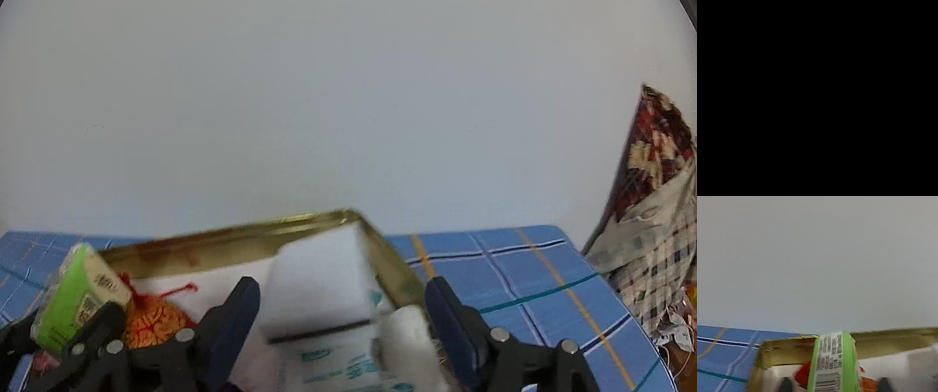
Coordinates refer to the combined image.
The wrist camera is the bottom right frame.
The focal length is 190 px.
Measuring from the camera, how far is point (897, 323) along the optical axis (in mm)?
255

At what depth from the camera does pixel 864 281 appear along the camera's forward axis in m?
0.248

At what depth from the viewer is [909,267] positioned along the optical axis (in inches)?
9.02

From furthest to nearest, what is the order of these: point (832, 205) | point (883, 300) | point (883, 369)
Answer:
point (883, 300) > point (832, 205) > point (883, 369)

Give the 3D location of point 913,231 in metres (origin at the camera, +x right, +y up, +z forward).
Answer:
(0.122, 0.088, 0.213)

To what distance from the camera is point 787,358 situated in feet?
0.626

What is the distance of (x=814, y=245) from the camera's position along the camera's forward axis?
0.246 meters

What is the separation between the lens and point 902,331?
0.203m

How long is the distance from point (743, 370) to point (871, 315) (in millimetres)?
194

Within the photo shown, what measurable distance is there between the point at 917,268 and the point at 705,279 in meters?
0.343

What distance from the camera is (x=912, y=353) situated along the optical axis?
209mm

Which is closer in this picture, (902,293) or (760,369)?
(760,369)

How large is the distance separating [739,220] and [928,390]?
335mm

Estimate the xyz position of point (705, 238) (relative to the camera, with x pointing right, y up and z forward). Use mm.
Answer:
(-191, 106, 269)

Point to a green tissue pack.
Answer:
(832, 382)

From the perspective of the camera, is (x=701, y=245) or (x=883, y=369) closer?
(x=883, y=369)

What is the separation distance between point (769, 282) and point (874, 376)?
19.5cm

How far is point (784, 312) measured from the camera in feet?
0.935
